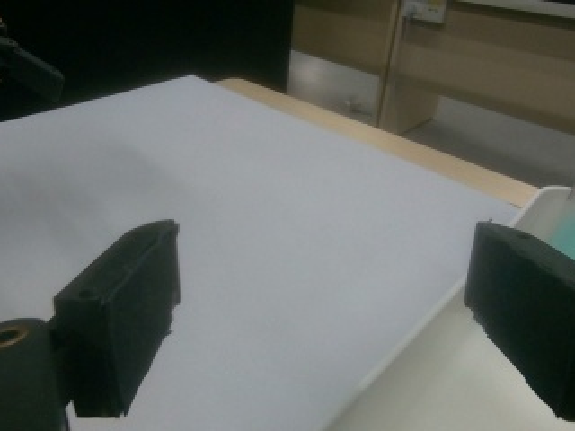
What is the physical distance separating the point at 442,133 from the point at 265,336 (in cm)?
209.3

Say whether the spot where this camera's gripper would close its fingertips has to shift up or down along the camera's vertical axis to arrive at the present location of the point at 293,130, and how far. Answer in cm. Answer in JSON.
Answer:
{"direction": "up", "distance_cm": 12.1}

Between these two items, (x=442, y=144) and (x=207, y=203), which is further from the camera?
(x=442, y=144)

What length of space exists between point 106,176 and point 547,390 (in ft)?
1.386

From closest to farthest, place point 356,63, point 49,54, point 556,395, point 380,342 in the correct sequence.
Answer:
point 556,395
point 380,342
point 49,54
point 356,63

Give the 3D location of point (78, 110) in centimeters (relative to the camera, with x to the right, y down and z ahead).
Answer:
(-29.3, -14.7, 54.4)

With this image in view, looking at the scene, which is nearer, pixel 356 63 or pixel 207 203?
pixel 207 203

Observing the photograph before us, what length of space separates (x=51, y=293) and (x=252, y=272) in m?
0.147

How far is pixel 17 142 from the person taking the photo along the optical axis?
0.464m

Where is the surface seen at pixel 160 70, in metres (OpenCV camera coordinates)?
(-0.383, -0.438, 1.179)

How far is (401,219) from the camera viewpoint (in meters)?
0.372

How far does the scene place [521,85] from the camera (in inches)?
55.84

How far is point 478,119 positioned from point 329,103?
880 mm

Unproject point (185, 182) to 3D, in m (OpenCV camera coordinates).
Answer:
(-0.107, -0.035, 0.411)

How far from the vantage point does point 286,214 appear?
0.371 metres

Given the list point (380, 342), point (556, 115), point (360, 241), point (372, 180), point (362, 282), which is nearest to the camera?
point (380, 342)

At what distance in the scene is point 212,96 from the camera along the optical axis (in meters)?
0.609

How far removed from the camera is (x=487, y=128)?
7.160 ft

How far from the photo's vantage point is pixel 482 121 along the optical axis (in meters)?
2.254

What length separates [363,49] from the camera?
1.774 m

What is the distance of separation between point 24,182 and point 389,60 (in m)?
1.626

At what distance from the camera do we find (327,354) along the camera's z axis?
24.8 centimetres

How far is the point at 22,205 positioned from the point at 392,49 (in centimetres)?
164.7

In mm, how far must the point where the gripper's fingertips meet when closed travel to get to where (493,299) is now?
46

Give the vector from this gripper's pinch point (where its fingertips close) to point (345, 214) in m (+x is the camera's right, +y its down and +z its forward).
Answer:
(0.047, -0.008, 0.262)

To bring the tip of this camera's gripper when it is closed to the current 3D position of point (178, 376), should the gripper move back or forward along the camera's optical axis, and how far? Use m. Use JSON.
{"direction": "forward", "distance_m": 0.120}

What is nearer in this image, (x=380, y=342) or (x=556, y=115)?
(x=380, y=342)
